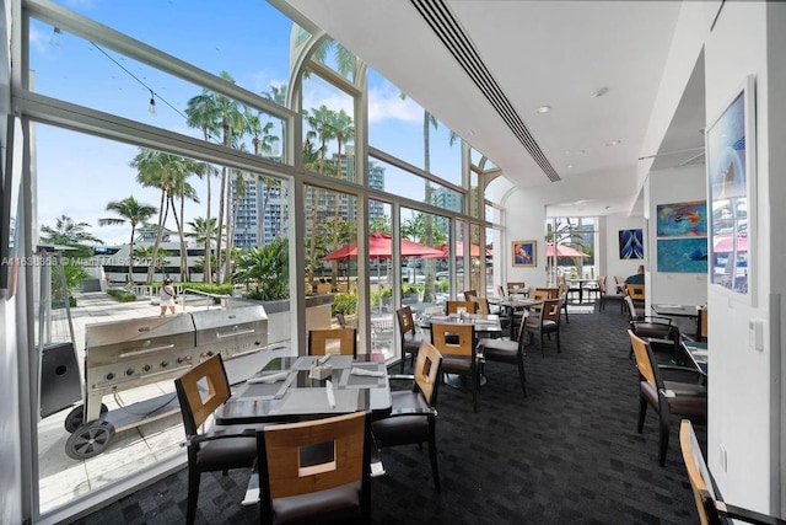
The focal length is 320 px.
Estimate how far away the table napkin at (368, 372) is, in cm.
225.2
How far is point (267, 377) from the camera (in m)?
2.160
